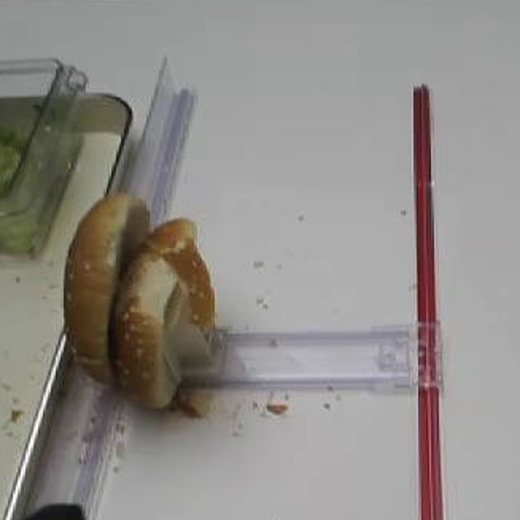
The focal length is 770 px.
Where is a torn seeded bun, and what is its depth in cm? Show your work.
Position in the image: (108, 239)
Endpoints: (80, 364), (119, 195)
Span in the image = √((119 - 80)² + (364 - 195)²) = 173 px
Real span ≈ 7.9 cm
Distance = focal length × real span / span in the image = 770 × 7.9 / 173 = 35.2 cm
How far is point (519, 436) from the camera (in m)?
0.378
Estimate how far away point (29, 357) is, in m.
0.419
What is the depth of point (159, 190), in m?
0.493
